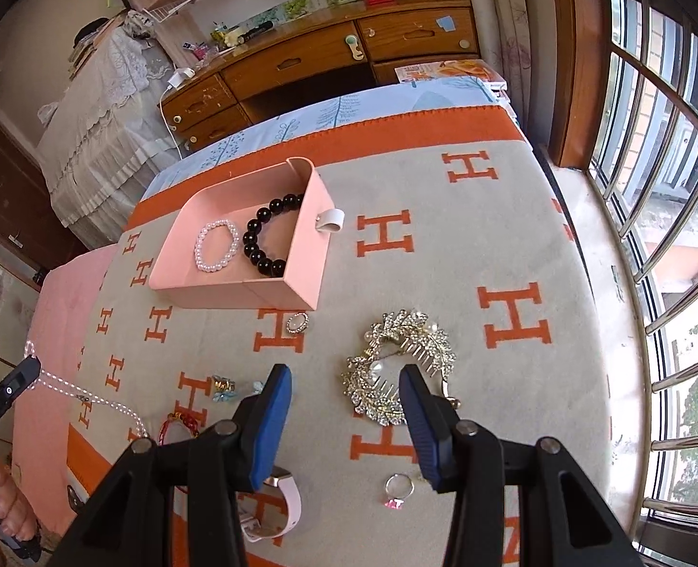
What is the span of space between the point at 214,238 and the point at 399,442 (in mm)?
282

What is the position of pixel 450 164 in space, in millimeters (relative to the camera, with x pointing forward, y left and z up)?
(254, -97, 115)

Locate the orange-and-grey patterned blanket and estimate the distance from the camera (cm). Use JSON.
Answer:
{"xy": [512, 233], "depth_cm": 20.1}

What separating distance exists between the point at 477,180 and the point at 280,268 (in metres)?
0.19

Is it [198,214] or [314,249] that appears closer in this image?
[314,249]

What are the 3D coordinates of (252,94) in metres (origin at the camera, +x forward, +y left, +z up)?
(0.855, 0.343, 0.684)

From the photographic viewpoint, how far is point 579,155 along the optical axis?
56.4cm

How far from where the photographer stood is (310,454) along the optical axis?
173mm

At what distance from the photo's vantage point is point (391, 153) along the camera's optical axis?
28.7cm

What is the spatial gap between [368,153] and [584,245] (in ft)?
1.87

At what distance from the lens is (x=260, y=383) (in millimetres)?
195

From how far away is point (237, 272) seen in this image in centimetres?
27.1

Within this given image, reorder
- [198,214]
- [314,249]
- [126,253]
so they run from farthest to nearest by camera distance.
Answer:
[126,253], [198,214], [314,249]

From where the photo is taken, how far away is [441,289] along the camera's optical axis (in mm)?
200

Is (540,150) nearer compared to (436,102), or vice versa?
(436,102)

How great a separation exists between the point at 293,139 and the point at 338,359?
0.31 meters

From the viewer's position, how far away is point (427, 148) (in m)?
0.27

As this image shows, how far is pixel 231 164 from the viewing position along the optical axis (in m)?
0.39
